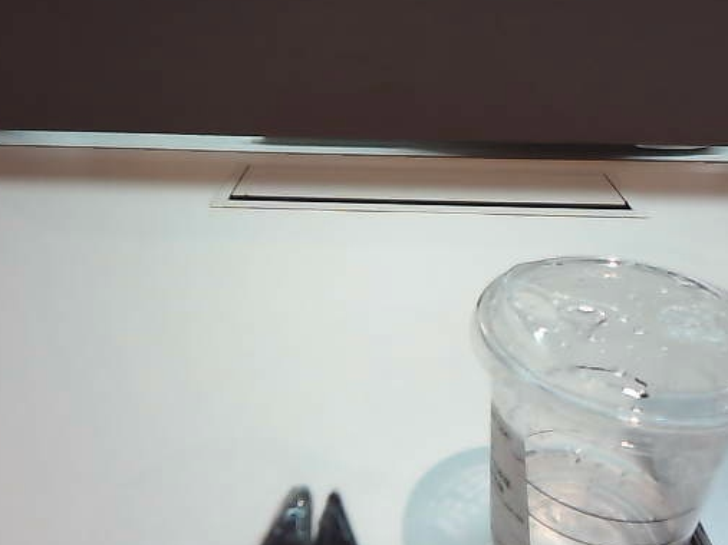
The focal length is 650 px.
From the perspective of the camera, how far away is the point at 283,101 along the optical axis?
72.9 centimetres

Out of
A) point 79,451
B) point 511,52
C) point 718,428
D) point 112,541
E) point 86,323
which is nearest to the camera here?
point 718,428

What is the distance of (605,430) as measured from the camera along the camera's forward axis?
0.602 ft

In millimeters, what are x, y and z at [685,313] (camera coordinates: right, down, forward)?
(105, 13, 212)

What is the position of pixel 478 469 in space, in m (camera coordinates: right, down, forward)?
(0.057, 0.097, 0.324)

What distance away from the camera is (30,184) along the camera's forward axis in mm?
677

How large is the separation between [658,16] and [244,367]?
547mm

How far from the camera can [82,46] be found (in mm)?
715

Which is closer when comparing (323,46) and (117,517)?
(117,517)

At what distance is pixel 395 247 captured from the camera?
542 millimetres

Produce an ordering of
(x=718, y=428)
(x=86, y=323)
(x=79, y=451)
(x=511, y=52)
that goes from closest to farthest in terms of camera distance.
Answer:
1. (x=718, y=428)
2. (x=79, y=451)
3. (x=86, y=323)
4. (x=511, y=52)

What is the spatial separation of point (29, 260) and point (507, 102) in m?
0.494

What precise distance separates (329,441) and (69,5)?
58.7 cm

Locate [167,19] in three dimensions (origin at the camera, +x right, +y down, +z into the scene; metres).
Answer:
(-0.208, -0.268, 0.691)

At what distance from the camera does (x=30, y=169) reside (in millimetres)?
713

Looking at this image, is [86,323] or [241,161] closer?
[86,323]

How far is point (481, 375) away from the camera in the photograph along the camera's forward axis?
1.280ft

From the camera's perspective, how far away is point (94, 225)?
585mm

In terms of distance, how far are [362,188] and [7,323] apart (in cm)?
34.3

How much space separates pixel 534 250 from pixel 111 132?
51.5cm

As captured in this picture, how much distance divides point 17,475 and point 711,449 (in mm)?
305

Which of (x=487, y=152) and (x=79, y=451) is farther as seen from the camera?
(x=487, y=152)

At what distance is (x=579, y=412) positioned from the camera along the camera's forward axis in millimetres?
182
